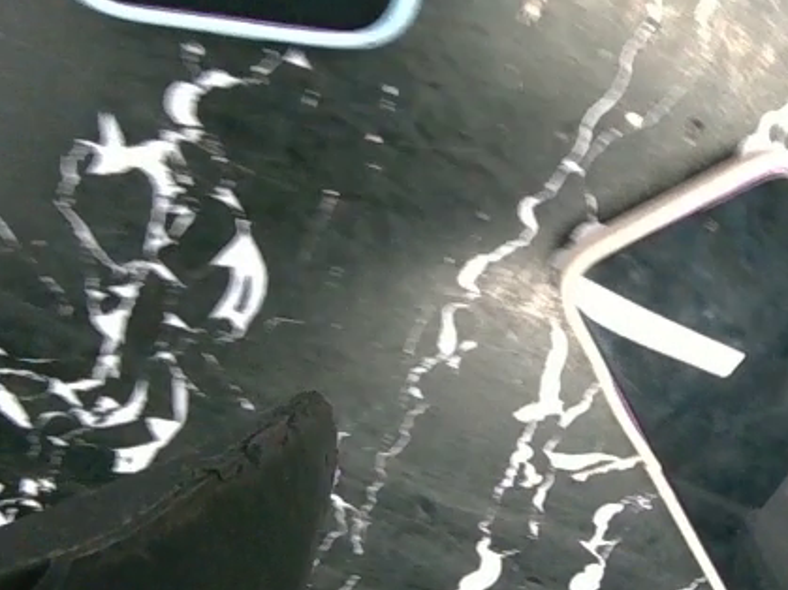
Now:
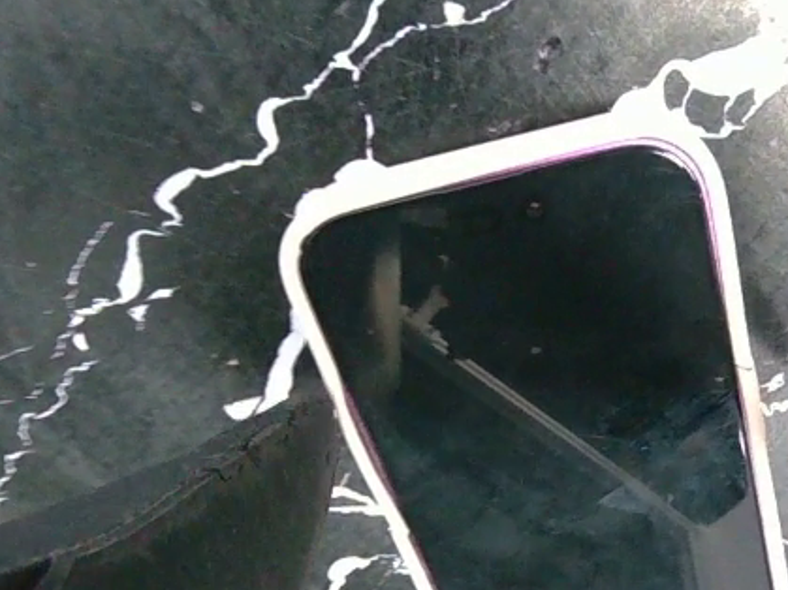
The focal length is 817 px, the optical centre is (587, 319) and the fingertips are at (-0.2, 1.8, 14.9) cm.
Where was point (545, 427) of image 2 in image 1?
[739, 369]
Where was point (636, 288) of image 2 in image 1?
[781, 262]
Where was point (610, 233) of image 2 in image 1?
[759, 231]
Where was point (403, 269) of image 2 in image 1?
[637, 285]
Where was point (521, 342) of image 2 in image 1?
[716, 312]
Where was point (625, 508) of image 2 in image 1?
out of view
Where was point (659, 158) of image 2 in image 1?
[784, 179]
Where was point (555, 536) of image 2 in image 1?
[756, 444]
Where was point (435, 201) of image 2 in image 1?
[646, 241]
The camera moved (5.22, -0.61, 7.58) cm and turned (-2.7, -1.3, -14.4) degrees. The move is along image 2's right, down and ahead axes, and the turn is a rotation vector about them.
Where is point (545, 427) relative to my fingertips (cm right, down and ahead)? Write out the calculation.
Same point in image 1: (739, 369)
Lens distortion: small
With the camera's turn undone = (739, 369) rotated by (2.7, 1.3, 14.4) degrees = (745, 370)
Shift in x = 745 - 545 = 200 px
Pixels from centre = 745 - 587 = 158 px
Depth = (focal length * move right - pixels from centre * move ahead) / shift = (817 * 5.22 - 158 * 7.58) / 200 = (4264.74 - 1197.64) / 200 = 3067.1 / 200 = 15.3 cm
Right of the camera = (x - centre x) * depth / focal length = (545 - 587) * 15.3 / 817 = -0.8 cm
Down from the camera = (y - centre y) * depth / focal length = (427 - 319) * 15.3 / 817 = 2.0 cm
From the fingertips = (right, down, depth) - fingertips = (-0.8, 2.0, 15.3) - (-0.2, 1.8, 14.9) = (-0.6, 0.2, 0.4) cm
Would closing now pinch that exact spot? yes
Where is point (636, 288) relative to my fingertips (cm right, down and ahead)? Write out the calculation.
Same point in image 1: (781, 262)
Lens distortion: small
With the camera's turn undone = (781, 262) rotated by (2.7, 1.3, 14.4) degrees = (814, 276)
Shift in x = 814 - 636 = 178 px
Pixels from centre = 814 - 587 = 227 px
Depth = (focal length * move right - pixels from centre * move ahead) / shift = (817 * 5.22 - 227 * 7.58) / 178 = (4264.74 - 1720.66) / 178 = 2544.08 / 178 = 14.3 cm
Right of the camera = (x - centre x) * depth / focal length = (636 - 587) * 14.3 / 817 = 0.9 cm
Down from the camera = (y - centre y) * depth / focal length = (288 - 319) * 14.3 / 817 = -0.5 cm
From the fingertips = (right, down, depth) - fingertips = (0.9, -0.5, 14.3) - (-0.2, 1.8, 14.9) = (1.1, -2.3, -0.6) cm
Would closing now pinch that exact spot? no
